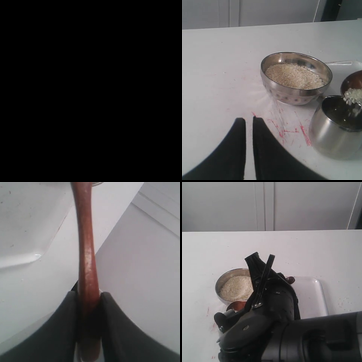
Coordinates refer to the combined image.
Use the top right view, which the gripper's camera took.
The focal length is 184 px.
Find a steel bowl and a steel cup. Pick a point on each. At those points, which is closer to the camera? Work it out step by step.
Steel bowl: at (295, 90), depth ≈ 36.6 cm
Steel cup: at (335, 129), depth ≈ 28.7 cm
Comparison: 28.7 < 36.6
Answer: steel cup
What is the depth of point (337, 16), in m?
1.147
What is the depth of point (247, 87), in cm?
46.9
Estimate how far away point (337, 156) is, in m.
0.314
